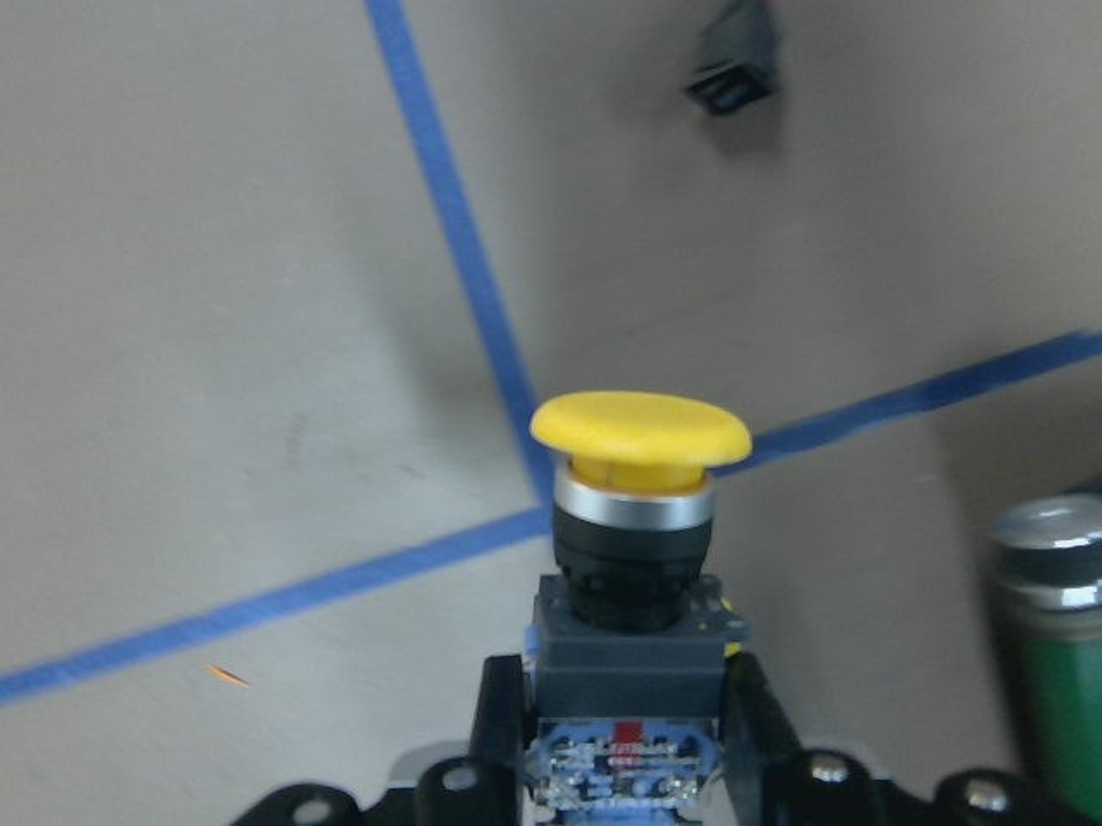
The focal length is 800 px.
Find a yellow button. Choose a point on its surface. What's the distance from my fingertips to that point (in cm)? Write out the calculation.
Where the fingertips would meet: at (617, 702), depth ≈ 16.0 cm
Yellow button: at (651, 443), depth ≈ 13.1 cm
Forward = object depth - fingertip depth = 13.1 - 16.0 = -2.9 cm
Right of the fingertips ≈ 0.3 cm
Down from the fingertips ≈ -5.3 cm
Total distance = √(forward² + right² + down²) = √((-2.9)² + 0.3² + (-5.3)²) = 6.0 cm
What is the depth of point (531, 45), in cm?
22.9
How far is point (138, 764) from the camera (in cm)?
26.5
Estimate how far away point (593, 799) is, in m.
0.14
